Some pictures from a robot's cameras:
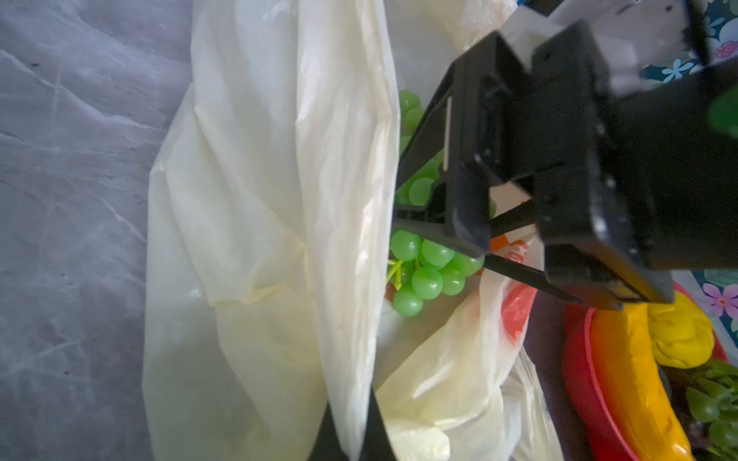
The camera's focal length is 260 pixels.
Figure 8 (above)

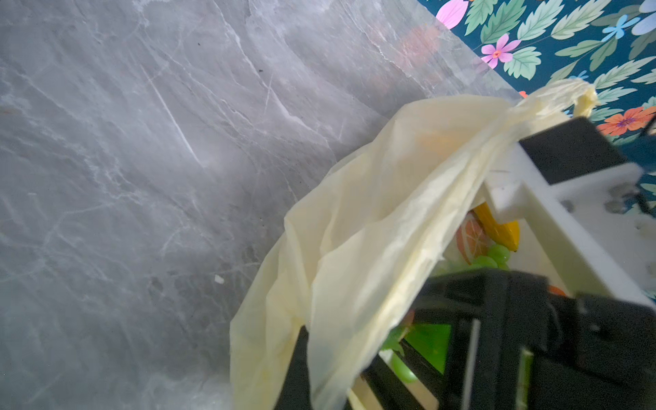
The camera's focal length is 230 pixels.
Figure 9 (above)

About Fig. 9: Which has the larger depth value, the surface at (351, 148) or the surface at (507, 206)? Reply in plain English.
I'd go with the surface at (351, 148).
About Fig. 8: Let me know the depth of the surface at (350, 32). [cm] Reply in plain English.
Approximately 7.1 centimetres.
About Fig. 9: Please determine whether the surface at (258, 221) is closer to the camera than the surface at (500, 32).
Yes
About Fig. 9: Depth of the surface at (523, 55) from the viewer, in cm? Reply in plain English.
Estimated at 41.6 centimetres.
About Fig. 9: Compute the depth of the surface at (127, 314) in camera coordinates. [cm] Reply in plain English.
Estimated at 11.2 centimetres.
